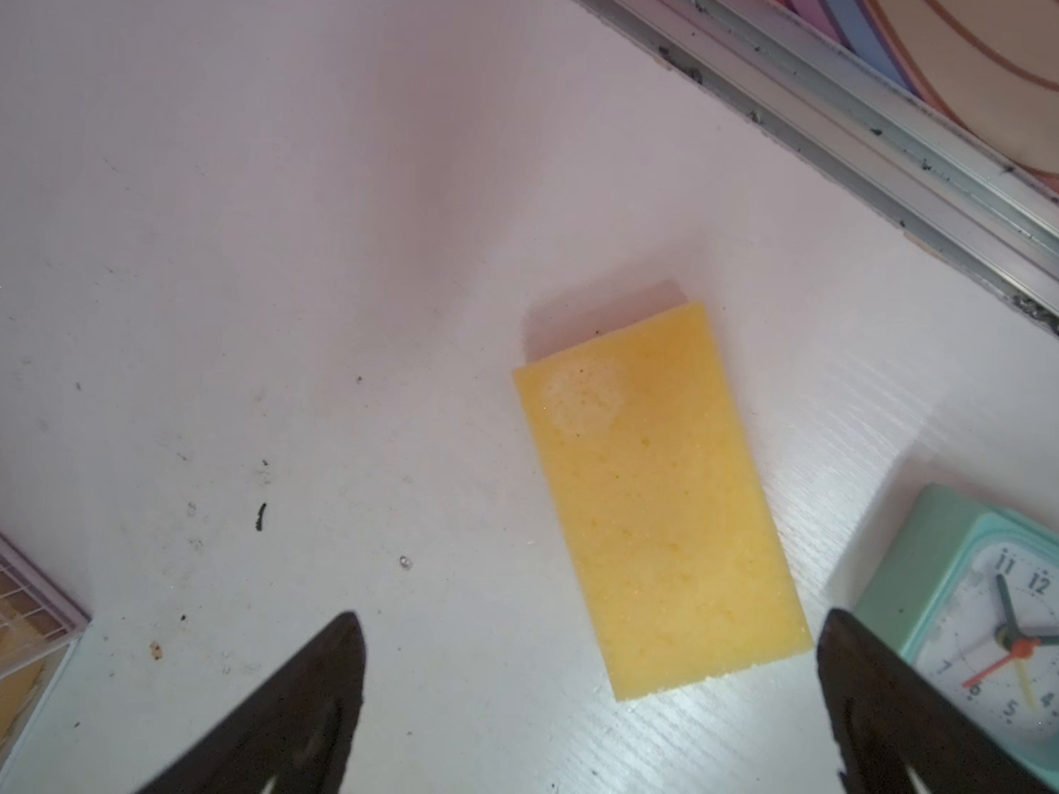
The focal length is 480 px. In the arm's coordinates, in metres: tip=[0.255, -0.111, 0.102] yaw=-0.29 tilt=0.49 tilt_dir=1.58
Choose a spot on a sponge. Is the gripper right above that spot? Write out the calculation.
Sponge: at (680, 563)
Going straight down, the gripper lands at: (611, 518)
Gap right in the picture ≈ 0.023 m
Gap up in the picture ≈ -0.013 m
Picture right, in the arm's axes = (cos(yaw), sin(yaw)) = (cos(-0.29), sin(-0.29)) = (0.958, -0.286)
Picture up, in the arm's axes = (-sin(yaw), cos(yaw)) = (0.286, 0.958)
Move = gap right × picture right + gap up × picture up = 0.023 × (0.958, -0.286) + (-0.013) × (0.286, 0.958) = (0.018, -0.019) m
New position = tip + move = (0.255, -0.111) + (0.018, -0.019) = (0.273, -0.130) m
Length of the move = √(0.018² + (-0.019)²) = 0.026 m
Lined up (within 0.02 m)? 0.026 ≥ 0.02, so no
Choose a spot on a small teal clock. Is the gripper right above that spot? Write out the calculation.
Small teal clock: at (1033, 631)
Going straight down, the gripper lands at: (611, 518)
Gap right in the picture ≈ 0.124 m
Gap up in the picture ≈ -0.024 m
Picture right, in the arm's axes = (cos(yaw), sin(yaw)) = (cos(-0.29), sin(-0.29)) = (0.958, -0.286)
Picture up, in the arm's axes = (-sin(yaw), cos(yaw)) = (0.286, 0.958)
Move = gap right × picture right + gap up × picture up = 0.124 × (0.958, -0.286) + (-0.024) × (0.286, 0.958) = (0.112, -0.058) m
New position = tip + move = (0.255, -0.111) + (0.112, -0.058) = (0.367, -0.169) m
Length of the move = √(0.112² + (-0.058)²) = 0.126 m
Lined up (within 0.02 m)? 0.126 ≥ 0.02, so no
